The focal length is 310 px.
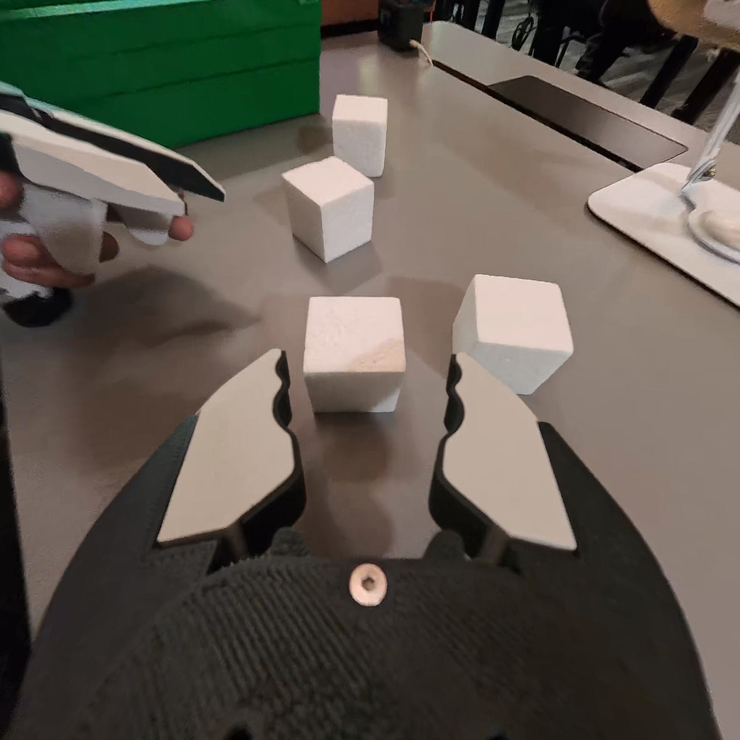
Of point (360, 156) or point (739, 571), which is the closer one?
point (739, 571)

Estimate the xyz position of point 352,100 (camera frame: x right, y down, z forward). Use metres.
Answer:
(-0.017, -0.253, 0.291)

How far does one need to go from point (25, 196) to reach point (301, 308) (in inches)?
5.50

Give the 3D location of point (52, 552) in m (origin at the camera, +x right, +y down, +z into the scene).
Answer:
(-0.148, 0.085, 0.145)

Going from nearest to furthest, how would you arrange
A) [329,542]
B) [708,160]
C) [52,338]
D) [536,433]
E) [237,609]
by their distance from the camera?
[237,609], [536,433], [329,542], [52,338], [708,160]

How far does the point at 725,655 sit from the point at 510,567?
6.79 inches

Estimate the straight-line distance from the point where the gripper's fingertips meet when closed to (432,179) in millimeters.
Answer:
266

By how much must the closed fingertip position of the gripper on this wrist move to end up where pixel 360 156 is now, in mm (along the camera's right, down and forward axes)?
(-8, -198, 152)

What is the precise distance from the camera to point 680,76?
2.448 m

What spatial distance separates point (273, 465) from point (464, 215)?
11.62 inches

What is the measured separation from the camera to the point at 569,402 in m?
0.197

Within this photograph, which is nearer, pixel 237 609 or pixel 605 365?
pixel 237 609

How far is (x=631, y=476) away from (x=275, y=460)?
20.0cm

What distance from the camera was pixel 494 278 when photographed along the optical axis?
18.0cm

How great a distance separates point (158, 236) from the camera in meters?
0.206

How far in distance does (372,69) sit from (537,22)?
190.1cm

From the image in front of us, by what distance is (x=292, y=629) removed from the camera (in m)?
0.045

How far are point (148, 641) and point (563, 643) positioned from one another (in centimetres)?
5.9

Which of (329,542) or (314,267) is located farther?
(314,267)

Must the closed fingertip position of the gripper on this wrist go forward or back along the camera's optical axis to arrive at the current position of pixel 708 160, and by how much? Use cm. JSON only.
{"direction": "forward", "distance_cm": 14.2}

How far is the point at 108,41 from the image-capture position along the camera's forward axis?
0.246 meters

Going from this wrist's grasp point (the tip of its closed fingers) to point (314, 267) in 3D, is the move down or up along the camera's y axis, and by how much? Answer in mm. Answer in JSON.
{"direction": "up", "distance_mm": 75}

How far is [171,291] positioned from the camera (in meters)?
0.229

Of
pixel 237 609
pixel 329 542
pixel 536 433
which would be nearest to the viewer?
pixel 237 609

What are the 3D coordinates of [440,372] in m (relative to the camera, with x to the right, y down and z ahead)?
(0.046, 0.002, 0.204)

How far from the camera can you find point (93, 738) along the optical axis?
0.119 feet

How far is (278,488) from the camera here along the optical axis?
0.229 feet
